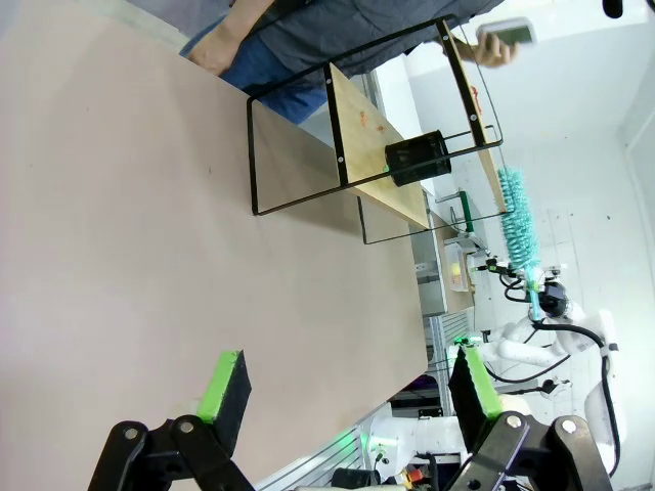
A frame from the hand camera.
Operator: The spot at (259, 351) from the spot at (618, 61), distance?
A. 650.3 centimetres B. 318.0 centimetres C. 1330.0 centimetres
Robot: B.
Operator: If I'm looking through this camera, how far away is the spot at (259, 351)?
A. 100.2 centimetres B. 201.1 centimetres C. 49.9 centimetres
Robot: C.
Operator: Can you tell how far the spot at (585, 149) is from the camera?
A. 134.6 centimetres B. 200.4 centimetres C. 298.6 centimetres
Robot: C.
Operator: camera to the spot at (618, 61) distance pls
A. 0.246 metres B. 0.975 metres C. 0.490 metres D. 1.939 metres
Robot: D.
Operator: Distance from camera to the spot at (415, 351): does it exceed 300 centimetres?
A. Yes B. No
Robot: B.
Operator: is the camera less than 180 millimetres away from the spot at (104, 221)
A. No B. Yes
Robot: A.
